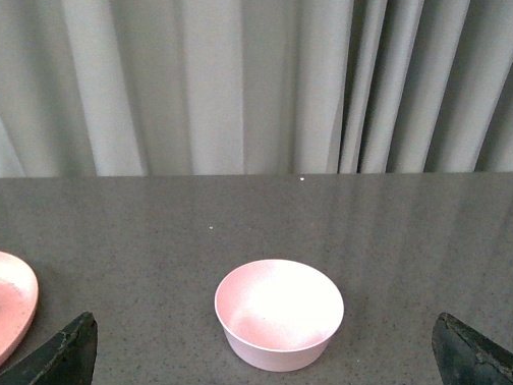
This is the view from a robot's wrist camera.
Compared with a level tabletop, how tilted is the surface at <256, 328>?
2°
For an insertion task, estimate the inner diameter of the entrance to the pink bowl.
4.8 inches
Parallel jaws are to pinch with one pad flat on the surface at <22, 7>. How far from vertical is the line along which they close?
87°
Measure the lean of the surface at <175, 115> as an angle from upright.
3°
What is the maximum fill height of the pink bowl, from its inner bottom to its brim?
1.5 inches
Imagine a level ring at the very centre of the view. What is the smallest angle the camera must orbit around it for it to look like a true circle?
63°
